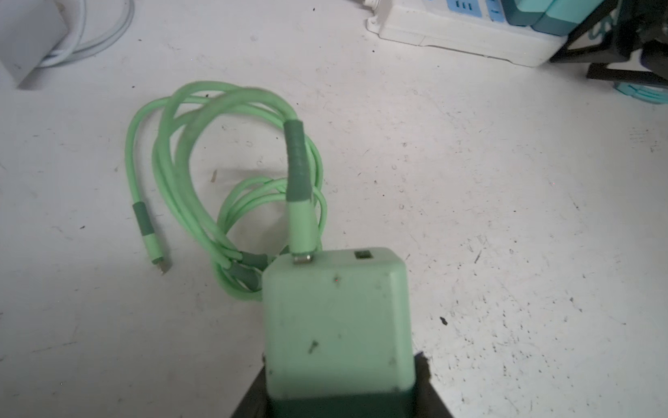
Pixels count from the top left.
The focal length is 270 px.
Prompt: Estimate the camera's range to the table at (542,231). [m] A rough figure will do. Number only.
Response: 0.22

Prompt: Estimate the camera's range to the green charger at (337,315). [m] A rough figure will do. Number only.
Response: 0.07

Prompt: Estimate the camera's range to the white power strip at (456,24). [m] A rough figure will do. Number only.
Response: 0.24

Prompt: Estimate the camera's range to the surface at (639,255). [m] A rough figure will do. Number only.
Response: 0.24

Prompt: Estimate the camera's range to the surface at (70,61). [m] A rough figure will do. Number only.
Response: 0.17

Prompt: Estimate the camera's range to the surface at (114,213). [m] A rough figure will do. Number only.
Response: 0.15

